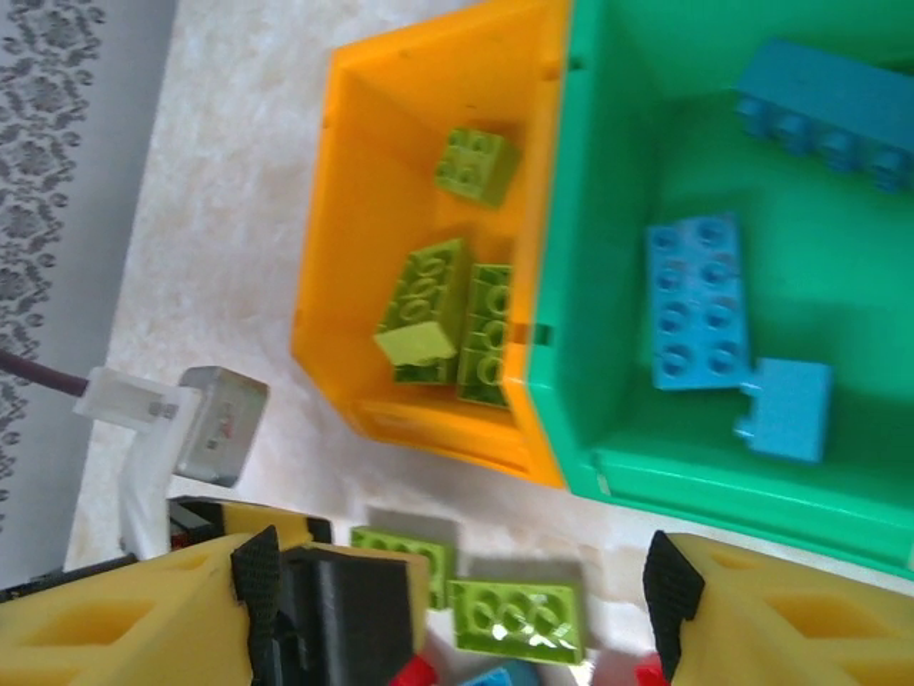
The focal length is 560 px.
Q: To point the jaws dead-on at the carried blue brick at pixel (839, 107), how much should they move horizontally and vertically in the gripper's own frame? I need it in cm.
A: right 12.2, up 6.5
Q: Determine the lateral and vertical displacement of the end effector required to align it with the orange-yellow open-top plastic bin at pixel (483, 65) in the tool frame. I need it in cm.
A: right 1.1, up 7.8
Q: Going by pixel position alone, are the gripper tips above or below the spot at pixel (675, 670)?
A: Above
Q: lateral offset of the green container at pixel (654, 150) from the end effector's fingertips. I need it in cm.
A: right 8.1
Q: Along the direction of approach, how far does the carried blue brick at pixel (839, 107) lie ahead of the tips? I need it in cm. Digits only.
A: 12.4
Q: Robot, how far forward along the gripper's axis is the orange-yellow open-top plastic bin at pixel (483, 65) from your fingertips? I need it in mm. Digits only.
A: 192
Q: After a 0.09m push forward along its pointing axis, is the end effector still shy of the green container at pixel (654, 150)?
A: Yes
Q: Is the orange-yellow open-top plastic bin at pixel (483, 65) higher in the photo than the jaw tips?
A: Yes
